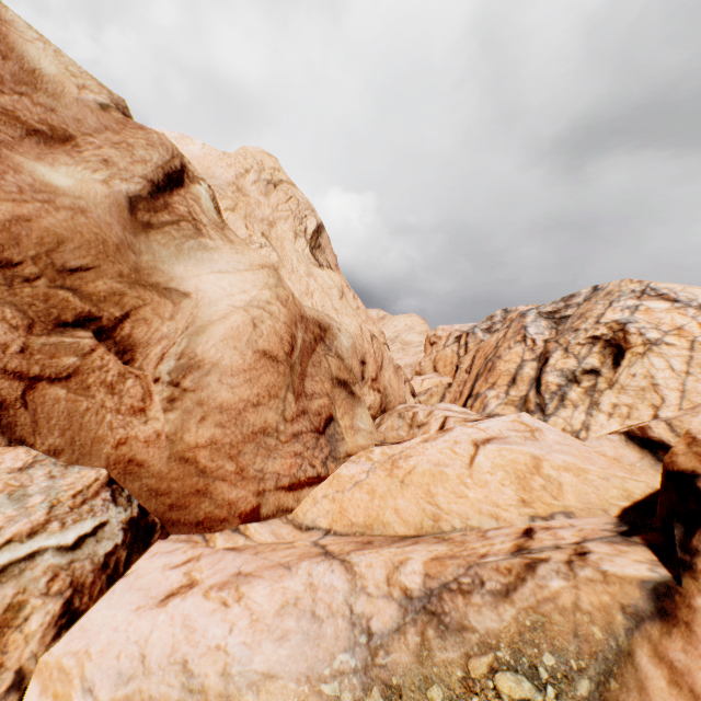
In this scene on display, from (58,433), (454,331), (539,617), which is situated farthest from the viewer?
(454,331)

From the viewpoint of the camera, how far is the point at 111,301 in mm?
7543

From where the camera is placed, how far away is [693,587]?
367 centimetres

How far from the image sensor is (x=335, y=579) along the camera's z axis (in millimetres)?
6020

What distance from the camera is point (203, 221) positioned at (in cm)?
991

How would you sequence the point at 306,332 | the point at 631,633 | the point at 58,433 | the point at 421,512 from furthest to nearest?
the point at 306,332 > the point at 421,512 > the point at 58,433 > the point at 631,633

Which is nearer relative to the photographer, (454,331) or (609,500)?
(609,500)

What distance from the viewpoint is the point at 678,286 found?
18703mm

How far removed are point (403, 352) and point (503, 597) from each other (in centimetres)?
4832

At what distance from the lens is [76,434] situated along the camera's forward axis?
7.03 meters

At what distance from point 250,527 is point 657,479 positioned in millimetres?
9413

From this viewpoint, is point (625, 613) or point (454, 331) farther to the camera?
point (454, 331)

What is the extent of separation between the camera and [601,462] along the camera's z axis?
825cm

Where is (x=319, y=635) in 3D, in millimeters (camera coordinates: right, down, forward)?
(-479, 4382, 5383)

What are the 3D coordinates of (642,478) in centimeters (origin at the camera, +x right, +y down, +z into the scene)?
(635, 278, 763)

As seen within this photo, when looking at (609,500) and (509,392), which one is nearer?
(609,500)

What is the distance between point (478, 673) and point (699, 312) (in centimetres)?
2086

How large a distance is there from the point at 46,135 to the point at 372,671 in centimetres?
1234

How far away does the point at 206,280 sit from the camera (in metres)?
9.06

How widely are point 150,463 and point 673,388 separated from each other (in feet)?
68.4

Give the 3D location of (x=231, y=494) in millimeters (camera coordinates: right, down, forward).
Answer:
(-2924, 3544, 8625)

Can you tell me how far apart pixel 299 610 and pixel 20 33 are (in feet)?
45.5

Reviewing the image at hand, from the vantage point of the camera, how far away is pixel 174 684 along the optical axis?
480 centimetres
